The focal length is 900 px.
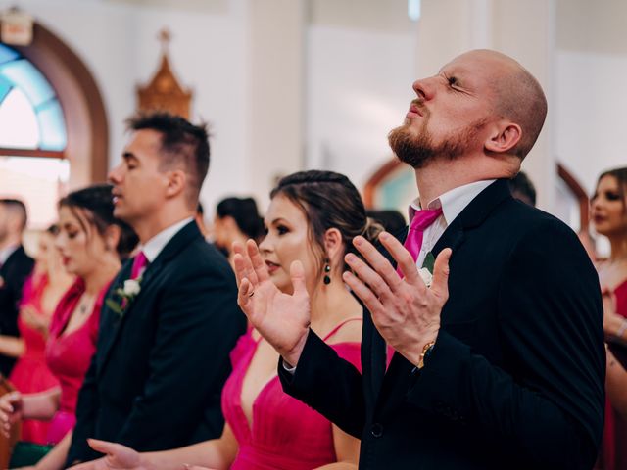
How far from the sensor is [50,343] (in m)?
4.26

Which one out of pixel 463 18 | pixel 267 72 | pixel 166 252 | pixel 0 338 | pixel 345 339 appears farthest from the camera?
pixel 267 72

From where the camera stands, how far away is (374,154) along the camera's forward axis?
1112 cm

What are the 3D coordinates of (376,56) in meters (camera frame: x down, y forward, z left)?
(-2.15, 10.89, -0.76)

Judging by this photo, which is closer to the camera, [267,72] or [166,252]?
[166,252]

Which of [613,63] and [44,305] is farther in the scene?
[613,63]

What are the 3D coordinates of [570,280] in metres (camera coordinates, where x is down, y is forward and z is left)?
(0.09, 1.78, -0.51)

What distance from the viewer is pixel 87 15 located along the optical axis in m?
9.95

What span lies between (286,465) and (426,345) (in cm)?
109

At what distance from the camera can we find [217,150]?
33.2 feet

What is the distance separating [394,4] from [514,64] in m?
9.21

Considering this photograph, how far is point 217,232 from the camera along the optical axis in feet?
20.3

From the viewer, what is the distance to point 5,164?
10.3 m

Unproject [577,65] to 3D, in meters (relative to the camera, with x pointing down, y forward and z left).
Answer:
(-2.00, 10.62, -3.10)

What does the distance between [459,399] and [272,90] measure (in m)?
8.09

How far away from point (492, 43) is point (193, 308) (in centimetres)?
201

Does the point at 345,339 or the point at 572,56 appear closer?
the point at 345,339

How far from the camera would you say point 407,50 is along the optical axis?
433 inches

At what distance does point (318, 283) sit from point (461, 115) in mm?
984

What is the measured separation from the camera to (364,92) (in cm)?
1084

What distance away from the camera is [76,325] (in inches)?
165

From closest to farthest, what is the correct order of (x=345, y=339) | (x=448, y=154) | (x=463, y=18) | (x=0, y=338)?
(x=448, y=154)
(x=345, y=339)
(x=463, y=18)
(x=0, y=338)

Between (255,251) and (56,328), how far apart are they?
8.47 ft
